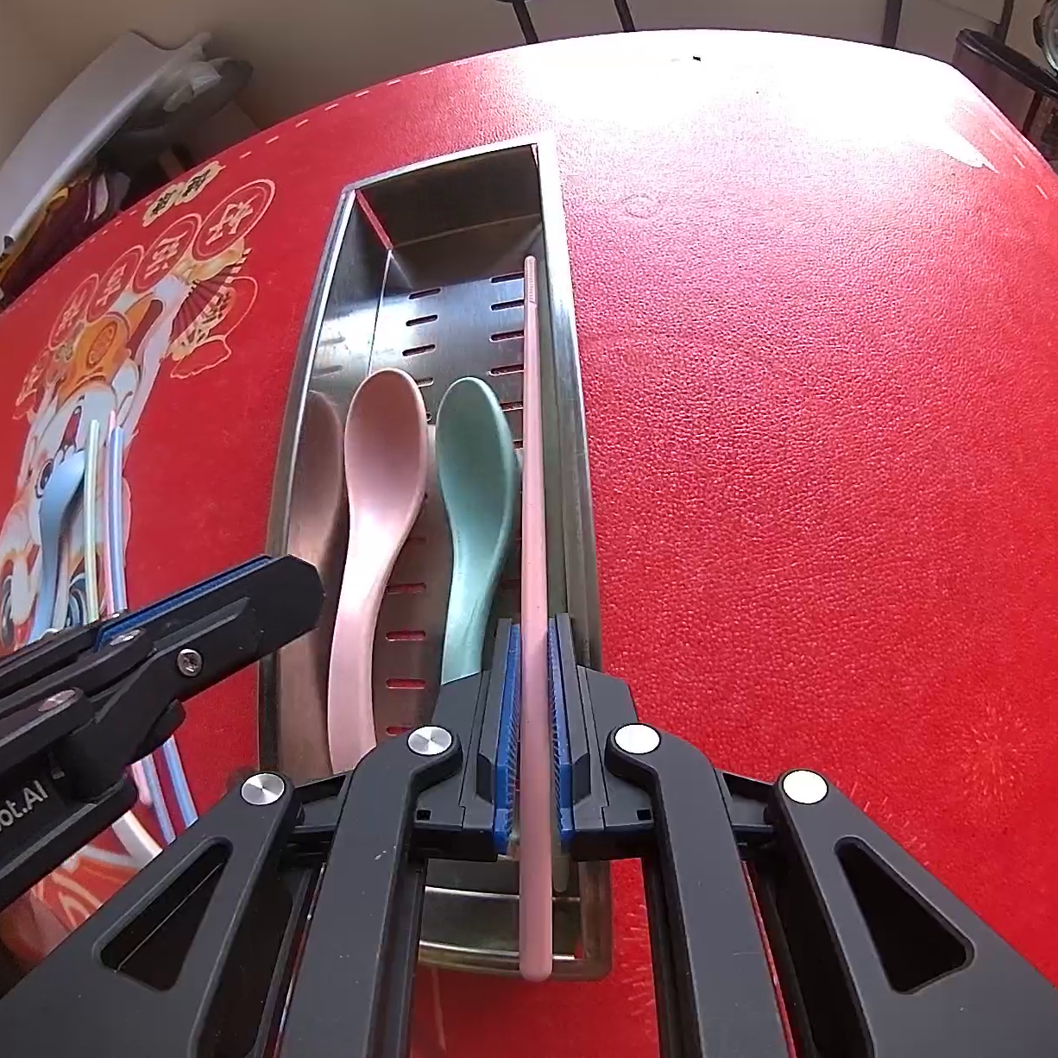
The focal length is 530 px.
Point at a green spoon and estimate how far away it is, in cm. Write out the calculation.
Pixel: (475, 456)
Edge pixels: (475, 378), (481, 651)
Size in pixels = √((481 - 475)² + (651 - 378)²) = 273 px
Physical size ≈ 8.3 cm
Distance = focal length · physical size / size in pixels = 530 · 8.3 / 273 = 16.1 cm
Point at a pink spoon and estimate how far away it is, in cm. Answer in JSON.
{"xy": [384, 429], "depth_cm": 17.5}
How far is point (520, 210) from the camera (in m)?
0.215
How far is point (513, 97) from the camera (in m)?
0.267
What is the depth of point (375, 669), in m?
0.168
